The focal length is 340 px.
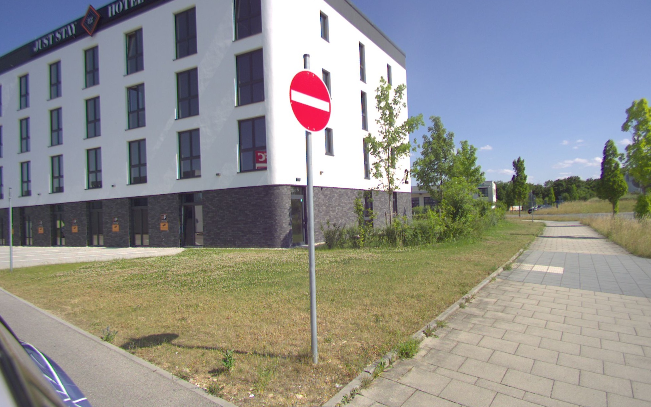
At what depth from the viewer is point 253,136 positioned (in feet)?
53.5

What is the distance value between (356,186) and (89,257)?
14.7m

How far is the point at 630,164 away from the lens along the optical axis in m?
15.1

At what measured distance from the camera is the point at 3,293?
28.4ft

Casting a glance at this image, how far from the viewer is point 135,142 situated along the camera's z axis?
20019mm

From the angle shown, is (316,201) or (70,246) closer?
(316,201)

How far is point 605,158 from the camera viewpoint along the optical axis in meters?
24.4

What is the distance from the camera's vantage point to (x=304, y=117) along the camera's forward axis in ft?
10.7

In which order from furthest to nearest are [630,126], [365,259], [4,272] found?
[630,126], [4,272], [365,259]

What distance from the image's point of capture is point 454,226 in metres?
13.3

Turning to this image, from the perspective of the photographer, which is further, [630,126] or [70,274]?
[630,126]

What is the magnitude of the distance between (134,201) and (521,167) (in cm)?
4323

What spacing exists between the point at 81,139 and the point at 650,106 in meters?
30.7

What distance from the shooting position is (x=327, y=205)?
18424 millimetres

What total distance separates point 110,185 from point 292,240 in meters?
12.8

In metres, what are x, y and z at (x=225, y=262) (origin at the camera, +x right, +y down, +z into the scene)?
(-3.03, 1.87, 10.87)

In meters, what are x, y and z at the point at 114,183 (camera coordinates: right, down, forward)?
(-12.49, -1.11, 20.47)

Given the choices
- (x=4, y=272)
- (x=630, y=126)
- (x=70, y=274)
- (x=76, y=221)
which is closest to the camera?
(x=70, y=274)

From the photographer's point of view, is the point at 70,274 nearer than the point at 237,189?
Yes

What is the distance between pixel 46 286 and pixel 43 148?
20169 millimetres

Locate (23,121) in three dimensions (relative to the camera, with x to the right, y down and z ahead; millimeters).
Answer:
(-22217, -5881, 25323)

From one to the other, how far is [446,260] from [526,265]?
1845mm

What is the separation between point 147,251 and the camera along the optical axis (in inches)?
694
